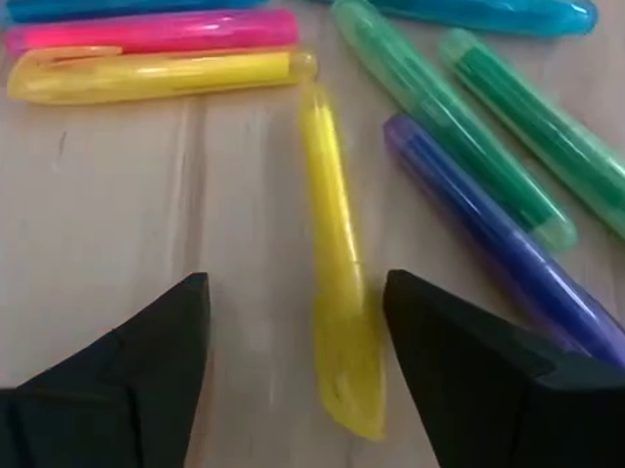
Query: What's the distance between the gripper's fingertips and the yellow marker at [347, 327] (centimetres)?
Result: 1.2 centimetres
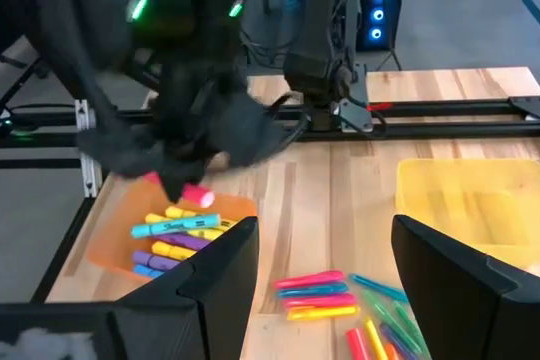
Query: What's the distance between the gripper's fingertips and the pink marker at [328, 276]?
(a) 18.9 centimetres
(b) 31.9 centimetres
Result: (b) 31.9 centimetres
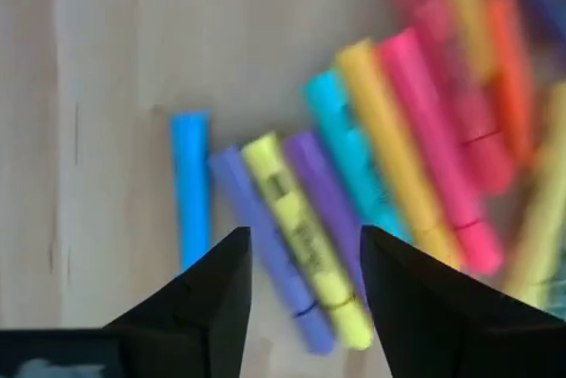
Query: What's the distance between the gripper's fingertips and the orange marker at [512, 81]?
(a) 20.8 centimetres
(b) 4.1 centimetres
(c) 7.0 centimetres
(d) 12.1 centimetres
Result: (d) 12.1 centimetres
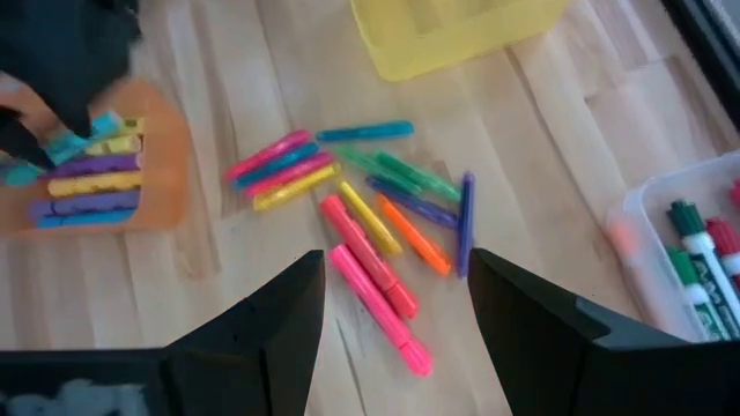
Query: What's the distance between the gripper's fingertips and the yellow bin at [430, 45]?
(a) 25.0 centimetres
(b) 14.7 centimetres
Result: (a) 25.0 centimetres
